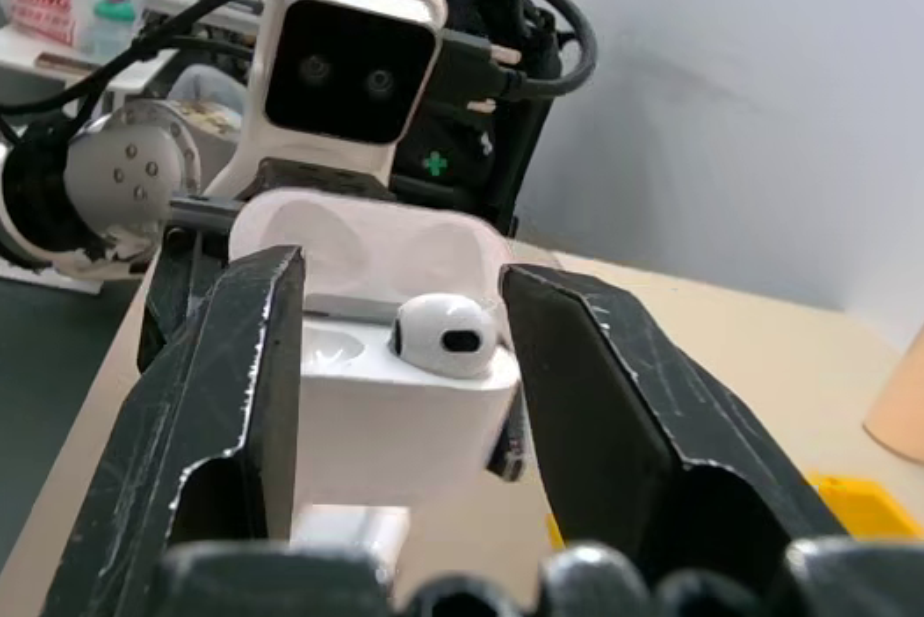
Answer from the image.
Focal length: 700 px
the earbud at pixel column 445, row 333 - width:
1.8 centimetres
